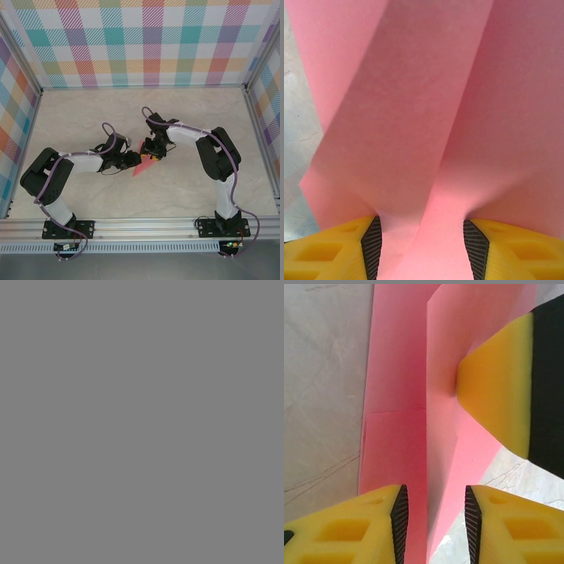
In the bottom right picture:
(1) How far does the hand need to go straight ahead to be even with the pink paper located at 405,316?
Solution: 3.2 cm
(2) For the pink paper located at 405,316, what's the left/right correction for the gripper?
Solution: 1.1 cm left
